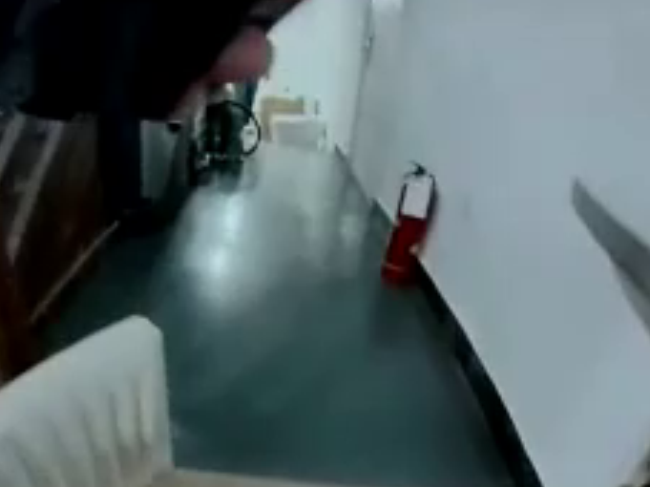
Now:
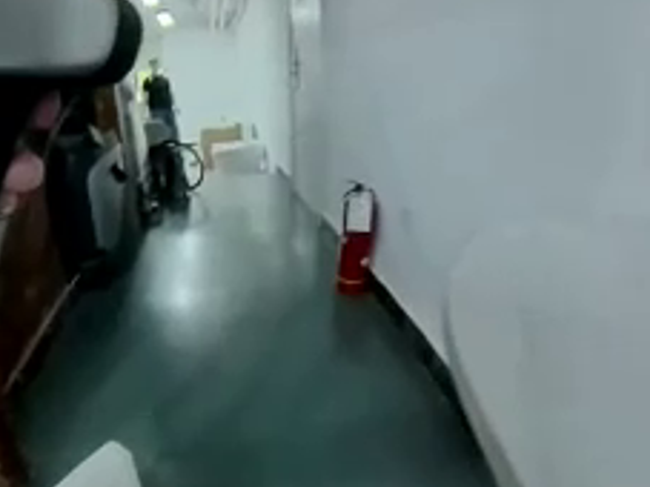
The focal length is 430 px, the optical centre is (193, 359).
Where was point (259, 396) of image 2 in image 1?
[285, 368]
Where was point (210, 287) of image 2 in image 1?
[248, 255]
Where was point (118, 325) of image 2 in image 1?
[152, 276]
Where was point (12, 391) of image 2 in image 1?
[36, 324]
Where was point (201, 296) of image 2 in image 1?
[238, 262]
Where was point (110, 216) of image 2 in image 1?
[159, 166]
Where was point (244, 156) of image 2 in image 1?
[303, 130]
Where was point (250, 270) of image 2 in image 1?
[292, 244]
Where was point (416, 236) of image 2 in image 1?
[475, 227]
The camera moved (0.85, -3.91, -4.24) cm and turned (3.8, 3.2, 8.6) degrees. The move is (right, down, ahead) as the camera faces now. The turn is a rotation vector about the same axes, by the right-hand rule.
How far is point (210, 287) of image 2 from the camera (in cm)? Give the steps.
Match in image 1: (248, 255)
Lens distortion: small
With the camera's turn undone = (248, 255) rotated by (-3.8, -3.2, -8.6) degrees = (209, 280)
Shift in y = 280 - 287 = -7 px, too small to triangulate
Depth by eye: about 202.5 cm
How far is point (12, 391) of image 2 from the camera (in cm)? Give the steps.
Match in image 1: (36, 324)
Lens distortion: too large to triangulate
Depth by eye: about 130.2 cm
